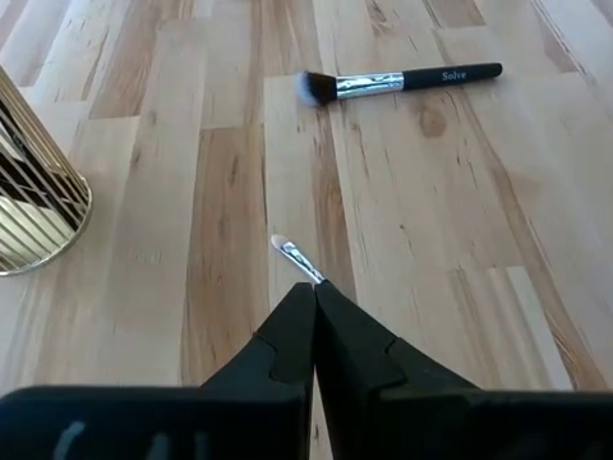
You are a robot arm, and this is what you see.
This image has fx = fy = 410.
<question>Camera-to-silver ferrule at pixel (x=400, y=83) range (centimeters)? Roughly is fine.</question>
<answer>28cm</answer>
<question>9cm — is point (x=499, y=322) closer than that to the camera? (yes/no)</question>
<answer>no</answer>
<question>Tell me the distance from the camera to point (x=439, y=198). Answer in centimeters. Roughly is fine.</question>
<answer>24cm</answer>
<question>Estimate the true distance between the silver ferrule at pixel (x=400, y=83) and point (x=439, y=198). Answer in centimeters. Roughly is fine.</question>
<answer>9cm</answer>
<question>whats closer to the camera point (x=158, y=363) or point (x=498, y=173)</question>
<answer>point (x=158, y=363)</answer>
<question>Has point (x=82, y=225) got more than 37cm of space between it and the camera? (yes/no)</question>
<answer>no</answer>
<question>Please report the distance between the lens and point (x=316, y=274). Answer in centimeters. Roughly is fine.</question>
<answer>21cm</answer>
